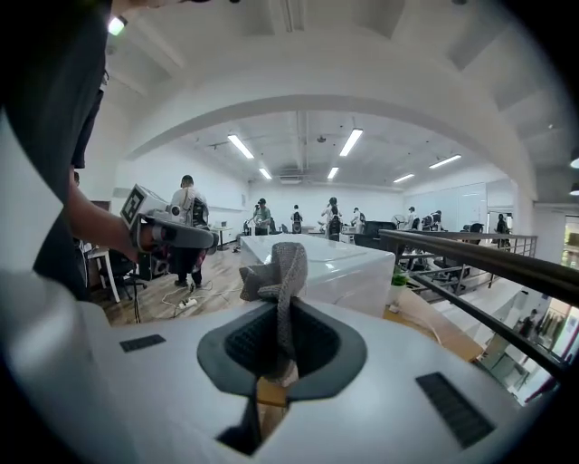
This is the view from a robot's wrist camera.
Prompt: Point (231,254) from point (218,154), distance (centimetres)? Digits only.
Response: 315

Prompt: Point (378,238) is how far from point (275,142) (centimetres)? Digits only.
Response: 380

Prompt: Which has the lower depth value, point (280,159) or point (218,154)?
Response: point (218,154)

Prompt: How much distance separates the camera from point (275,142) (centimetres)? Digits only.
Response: 359

